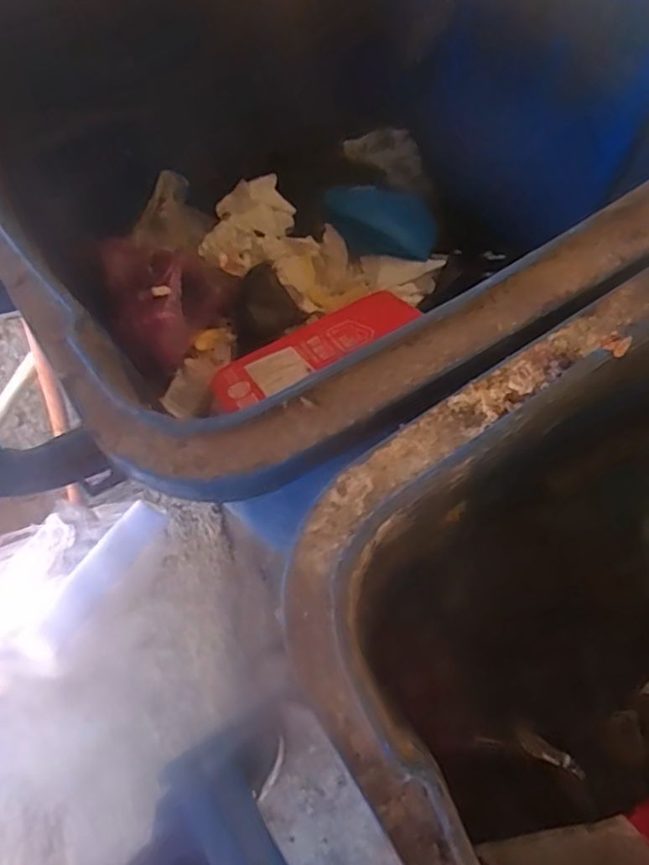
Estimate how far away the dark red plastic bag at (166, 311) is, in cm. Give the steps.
Opposite edges: (99, 244), (204, 329)
True size ≈ 16.4 cm
Size in the image = sqrt((204 - 99)^2 + (329 - 244)^2) = 135 px
Focal length ≈ 640 px
Distance = focal length * true size / size in the image = 640 * 16.4 / 135 = 77.7 cm
